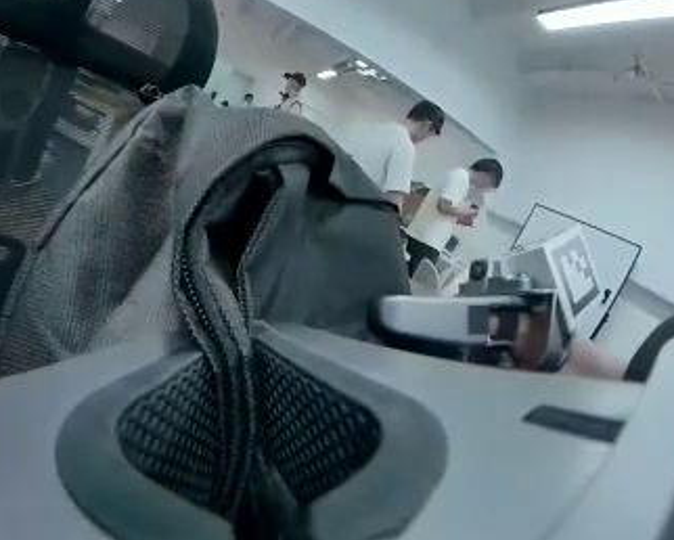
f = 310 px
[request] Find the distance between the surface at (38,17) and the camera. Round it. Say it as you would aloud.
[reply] Fourteen centimetres.
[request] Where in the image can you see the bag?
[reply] (222,350)
